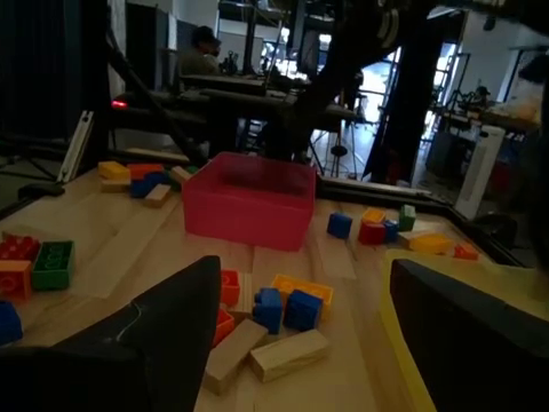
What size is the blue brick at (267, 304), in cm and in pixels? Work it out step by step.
Real size ≈ 3.6 cm
Edge pixels: (267, 288), (267, 327)
Apparent size = 327 - 288 = 39 px
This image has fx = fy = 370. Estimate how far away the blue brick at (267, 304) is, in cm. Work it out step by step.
Depth = focal length · real size / apparent size = 370 · 3.6 / 39 = 34.2 cm
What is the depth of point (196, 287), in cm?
8.5
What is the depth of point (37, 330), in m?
0.316
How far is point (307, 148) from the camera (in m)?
0.733
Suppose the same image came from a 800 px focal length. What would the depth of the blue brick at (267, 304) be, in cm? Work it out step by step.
Depth = focal length · real size / apparent size = 800 · 3.6 / 39 = 73.8 cm
